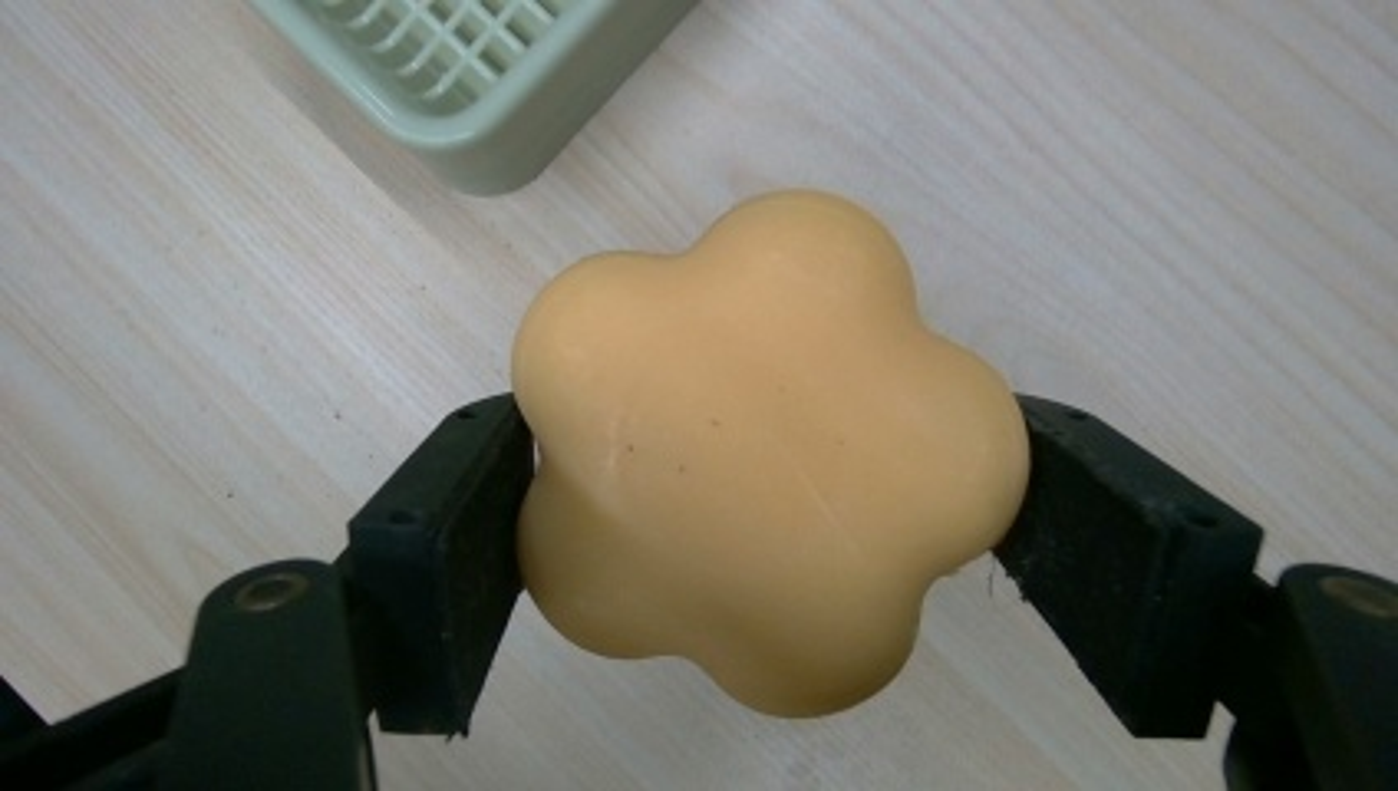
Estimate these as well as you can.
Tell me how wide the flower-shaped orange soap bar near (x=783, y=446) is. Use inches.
2.0 in
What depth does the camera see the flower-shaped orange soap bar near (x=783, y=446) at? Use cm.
7.2 cm
